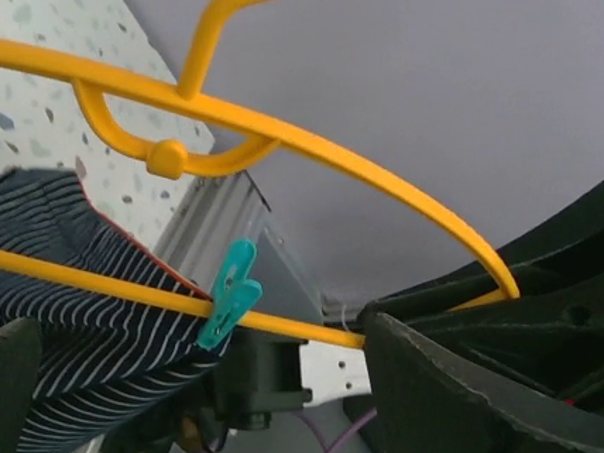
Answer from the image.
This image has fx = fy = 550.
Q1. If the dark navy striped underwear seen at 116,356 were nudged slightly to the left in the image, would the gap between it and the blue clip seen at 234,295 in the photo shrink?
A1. No

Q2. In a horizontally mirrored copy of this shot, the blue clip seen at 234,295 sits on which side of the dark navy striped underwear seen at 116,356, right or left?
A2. Left

